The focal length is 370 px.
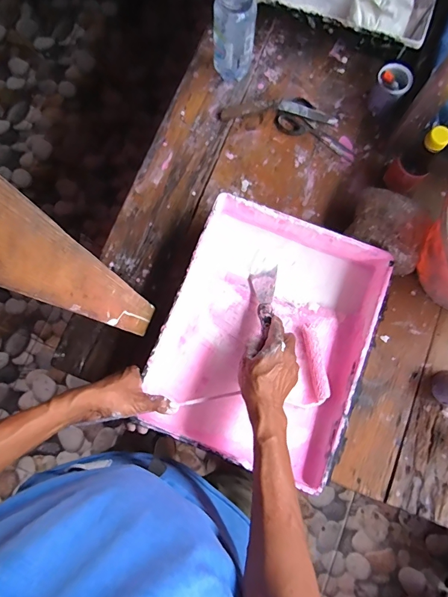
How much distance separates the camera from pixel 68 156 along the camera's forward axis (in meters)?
1.480

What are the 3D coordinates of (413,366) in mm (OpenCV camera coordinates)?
(305, 110, 604)

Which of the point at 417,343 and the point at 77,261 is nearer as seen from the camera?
the point at 77,261

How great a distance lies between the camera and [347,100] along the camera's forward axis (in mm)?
692

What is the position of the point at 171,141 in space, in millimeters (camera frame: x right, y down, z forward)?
(-94, -283, 672)

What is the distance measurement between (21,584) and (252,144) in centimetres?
66.0

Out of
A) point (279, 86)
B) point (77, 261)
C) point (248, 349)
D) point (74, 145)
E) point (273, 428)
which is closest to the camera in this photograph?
point (77, 261)

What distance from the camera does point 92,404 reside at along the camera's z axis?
45.0 cm

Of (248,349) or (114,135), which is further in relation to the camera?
(114,135)

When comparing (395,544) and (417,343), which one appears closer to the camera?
(417,343)

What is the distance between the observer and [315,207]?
25.69 inches

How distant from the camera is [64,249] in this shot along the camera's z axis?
0.780 ft

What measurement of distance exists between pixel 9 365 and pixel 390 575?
1464 mm

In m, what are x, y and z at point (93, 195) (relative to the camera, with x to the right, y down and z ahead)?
(-0.514, -0.407, 1.477)

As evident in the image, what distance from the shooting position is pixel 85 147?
1486mm

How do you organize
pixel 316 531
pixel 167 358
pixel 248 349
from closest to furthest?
pixel 248 349 → pixel 167 358 → pixel 316 531

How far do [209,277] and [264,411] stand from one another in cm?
23.3

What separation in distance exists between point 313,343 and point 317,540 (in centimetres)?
99.6

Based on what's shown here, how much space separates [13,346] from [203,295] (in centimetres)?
107.5

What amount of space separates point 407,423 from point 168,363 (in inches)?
15.28

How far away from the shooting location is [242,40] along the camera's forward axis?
617mm

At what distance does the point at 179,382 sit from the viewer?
1.777 feet

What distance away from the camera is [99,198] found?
4.857 ft
